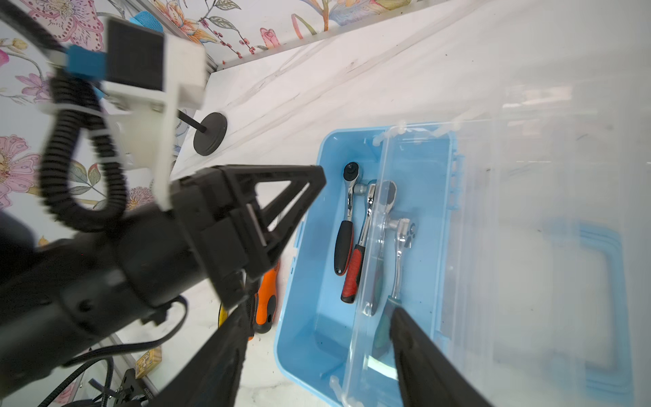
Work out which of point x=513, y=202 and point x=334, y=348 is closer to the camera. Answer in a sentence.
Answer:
Point x=513, y=202 is closer to the camera.
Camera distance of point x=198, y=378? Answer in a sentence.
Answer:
It's roughly 6.0 cm from the lens.
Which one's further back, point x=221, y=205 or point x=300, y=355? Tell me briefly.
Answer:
Point x=300, y=355, I'd say.
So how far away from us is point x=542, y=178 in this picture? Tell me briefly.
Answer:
Somewhere near 23.3 cm.
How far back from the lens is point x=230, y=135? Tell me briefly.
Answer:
Roughly 55.2 cm from the viewpoint.
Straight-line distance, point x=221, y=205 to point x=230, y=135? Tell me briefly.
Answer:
Close to 46.9 cm.
